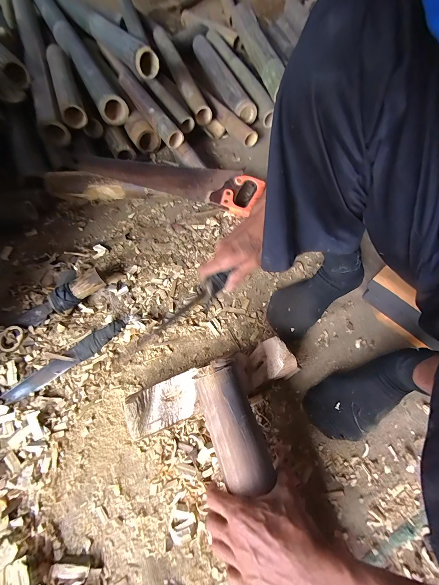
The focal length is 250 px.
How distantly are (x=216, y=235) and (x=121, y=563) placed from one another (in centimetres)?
61.8

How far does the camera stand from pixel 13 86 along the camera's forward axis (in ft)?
2.22

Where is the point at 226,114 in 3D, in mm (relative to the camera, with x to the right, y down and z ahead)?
(20, -544, 756)

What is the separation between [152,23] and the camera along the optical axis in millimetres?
1070

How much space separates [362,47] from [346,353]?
0.48m

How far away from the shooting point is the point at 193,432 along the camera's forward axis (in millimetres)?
430

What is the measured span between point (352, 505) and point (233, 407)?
26.6 cm

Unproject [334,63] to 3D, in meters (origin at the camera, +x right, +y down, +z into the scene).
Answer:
(0.093, -0.186, 0.201)

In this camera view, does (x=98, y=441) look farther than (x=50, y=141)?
No

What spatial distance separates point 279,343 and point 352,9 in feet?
1.37

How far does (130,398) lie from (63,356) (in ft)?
0.55

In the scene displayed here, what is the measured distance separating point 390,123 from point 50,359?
0.61 metres

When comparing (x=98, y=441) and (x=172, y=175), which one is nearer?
(x=98, y=441)

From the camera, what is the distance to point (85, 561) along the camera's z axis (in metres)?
0.35

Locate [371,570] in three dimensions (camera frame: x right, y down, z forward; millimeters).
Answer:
(139, 255, 227)

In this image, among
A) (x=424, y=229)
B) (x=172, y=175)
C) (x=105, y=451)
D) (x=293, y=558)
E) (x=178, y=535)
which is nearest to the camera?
(x=293, y=558)

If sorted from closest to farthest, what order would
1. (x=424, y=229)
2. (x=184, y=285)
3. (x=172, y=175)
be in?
(x=424, y=229) < (x=184, y=285) < (x=172, y=175)

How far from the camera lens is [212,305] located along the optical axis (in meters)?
0.55

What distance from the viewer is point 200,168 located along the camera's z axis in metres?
0.65

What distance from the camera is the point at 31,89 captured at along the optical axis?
70.2 centimetres

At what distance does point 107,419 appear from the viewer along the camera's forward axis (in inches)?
17.41

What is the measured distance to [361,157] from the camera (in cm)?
25.9

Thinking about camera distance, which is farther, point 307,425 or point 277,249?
point 307,425
